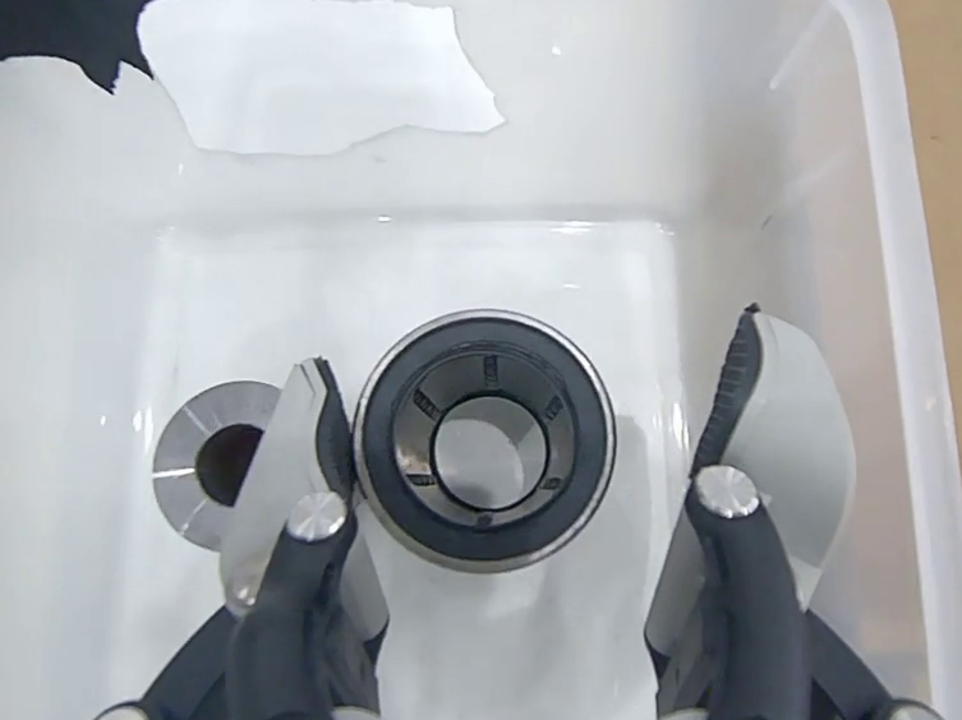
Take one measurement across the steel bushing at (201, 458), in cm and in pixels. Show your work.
True size ≈ 3.4 cm
Edges: (174, 527), (234, 380)
Size in the image = sqrt((234 - 174)^2 + (527 - 380)^2) = 159 px
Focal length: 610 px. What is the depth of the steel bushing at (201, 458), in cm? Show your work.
Depth = focal length * true size / size in the image = 610 * 3.4 / 159 = 13.0 cm
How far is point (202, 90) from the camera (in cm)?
13.8
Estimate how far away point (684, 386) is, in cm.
19.5
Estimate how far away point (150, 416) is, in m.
0.185
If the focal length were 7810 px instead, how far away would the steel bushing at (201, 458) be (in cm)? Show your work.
Depth = focal length * true size / size in the image = 7810 * 3.4 / 159 = 167.0 cm
